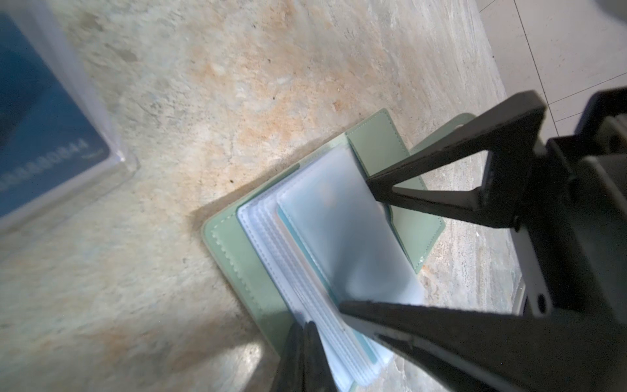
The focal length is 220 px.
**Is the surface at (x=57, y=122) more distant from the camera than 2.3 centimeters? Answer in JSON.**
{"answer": true}

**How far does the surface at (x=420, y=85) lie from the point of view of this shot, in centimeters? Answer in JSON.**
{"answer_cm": 22.7}

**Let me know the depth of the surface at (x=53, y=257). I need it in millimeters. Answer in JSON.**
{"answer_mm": 63}

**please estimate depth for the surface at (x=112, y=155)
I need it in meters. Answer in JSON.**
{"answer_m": 0.067}

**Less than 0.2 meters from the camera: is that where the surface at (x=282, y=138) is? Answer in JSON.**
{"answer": true}

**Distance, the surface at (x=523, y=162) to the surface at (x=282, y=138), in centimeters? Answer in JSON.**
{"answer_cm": 11.2}

